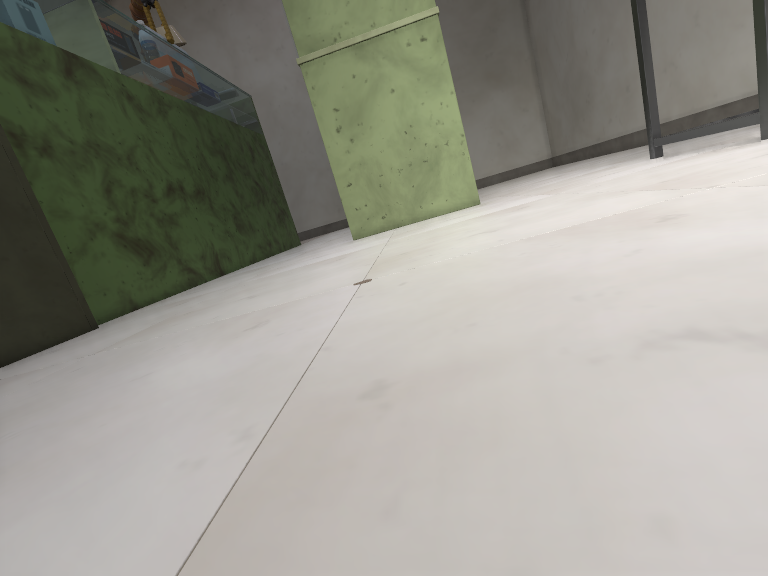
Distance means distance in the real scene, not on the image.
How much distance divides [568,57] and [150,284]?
303.0cm

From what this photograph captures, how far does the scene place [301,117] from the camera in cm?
343.7

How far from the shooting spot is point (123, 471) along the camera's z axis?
15.4 centimetres

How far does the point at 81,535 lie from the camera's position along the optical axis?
12.1 centimetres

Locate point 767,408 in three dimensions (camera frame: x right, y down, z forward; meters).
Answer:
(0.097, 0.031, 0.091)

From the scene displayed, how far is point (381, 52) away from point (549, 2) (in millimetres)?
2412

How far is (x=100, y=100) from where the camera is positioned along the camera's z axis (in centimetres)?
109.4

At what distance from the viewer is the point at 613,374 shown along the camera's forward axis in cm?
12.2

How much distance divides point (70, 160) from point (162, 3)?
3498 millimetres

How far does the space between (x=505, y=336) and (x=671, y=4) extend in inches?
90.41

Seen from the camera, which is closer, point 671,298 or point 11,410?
point 671,298

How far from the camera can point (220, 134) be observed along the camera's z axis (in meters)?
1.78

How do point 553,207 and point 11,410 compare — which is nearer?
point 11,410

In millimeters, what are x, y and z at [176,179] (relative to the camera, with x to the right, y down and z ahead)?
(-783, -409, 1354)

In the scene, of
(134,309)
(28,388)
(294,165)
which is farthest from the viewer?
(294,165)

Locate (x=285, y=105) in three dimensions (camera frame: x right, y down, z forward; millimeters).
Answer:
(-940, -1741, 3423)

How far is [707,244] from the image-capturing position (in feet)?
0.71

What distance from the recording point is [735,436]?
3.39 inches

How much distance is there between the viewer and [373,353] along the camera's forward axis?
202 millimetres

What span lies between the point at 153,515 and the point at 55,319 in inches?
34.00

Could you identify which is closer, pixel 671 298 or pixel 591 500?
pixel 591 500

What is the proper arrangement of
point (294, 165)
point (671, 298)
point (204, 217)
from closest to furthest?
1. point (671, 298)
2. point (204, 217)
3. point (294, 165)

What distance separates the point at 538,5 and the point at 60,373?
146.44 inches
